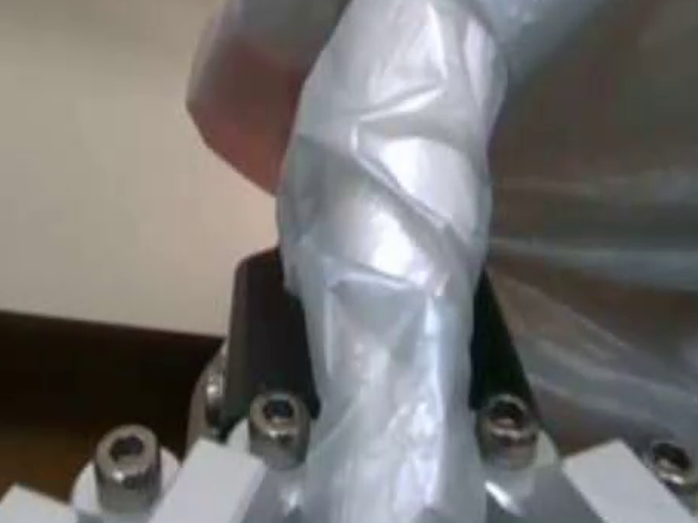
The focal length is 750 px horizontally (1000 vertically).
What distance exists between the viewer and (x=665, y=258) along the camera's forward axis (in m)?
0.19

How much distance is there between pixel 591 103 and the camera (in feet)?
0.54

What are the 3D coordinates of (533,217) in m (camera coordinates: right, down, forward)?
(0.044, -0.008, 0.184)

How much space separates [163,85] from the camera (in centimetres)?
30.0

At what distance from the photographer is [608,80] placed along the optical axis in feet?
0.52

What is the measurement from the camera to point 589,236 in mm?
189

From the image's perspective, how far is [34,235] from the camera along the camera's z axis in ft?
1.01

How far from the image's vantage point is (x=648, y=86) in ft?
0.53

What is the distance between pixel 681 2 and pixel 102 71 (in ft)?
0.71

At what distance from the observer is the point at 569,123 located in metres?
0.17

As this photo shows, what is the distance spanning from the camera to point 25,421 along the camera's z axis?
2.006ft

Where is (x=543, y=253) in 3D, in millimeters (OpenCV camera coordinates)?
(48, -2, 189)

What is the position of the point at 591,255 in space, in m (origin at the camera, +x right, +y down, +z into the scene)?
(0.060, -0.001, 0.190)
